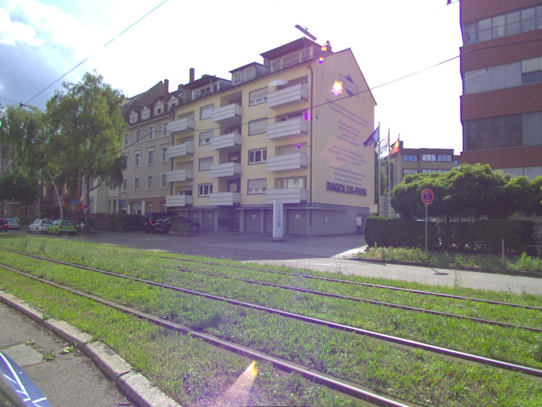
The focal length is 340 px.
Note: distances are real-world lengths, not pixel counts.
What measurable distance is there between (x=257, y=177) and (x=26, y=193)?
73.2 meters

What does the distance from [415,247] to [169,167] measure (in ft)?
106

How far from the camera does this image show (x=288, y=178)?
2974 cm

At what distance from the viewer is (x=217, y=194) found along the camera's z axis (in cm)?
3394

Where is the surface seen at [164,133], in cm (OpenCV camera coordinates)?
(-1342, -861, 4319)

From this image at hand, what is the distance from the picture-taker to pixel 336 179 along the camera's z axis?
30.6 metres

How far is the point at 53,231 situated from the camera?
3275 cm

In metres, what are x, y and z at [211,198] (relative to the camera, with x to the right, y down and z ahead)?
(-6.05, -0.48, 34.54)

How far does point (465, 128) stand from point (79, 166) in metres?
36.7

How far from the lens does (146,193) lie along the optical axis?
146 feet

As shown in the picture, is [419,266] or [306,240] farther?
[306,240]

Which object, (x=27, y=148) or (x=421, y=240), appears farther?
(x=27, y=148)

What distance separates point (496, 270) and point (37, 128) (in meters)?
40.7

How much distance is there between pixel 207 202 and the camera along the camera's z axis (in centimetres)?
3655

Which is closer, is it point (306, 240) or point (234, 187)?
point (306, 240)

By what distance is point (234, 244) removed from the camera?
23110mm

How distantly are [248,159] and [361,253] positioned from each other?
19.7 metres

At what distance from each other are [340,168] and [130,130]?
3153 centimetres

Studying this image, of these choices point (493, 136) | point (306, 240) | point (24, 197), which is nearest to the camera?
point (306, 240)

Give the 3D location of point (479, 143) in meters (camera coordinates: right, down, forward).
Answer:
(17.61, -4.93, 28.03)

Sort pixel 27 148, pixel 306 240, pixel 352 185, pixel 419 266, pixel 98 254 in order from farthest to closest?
pixel 27 148
pixel 352 185
pixel 306 240
pixel 98 254
pixel 419 266

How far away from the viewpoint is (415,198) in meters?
16.1

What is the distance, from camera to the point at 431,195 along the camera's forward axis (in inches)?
522
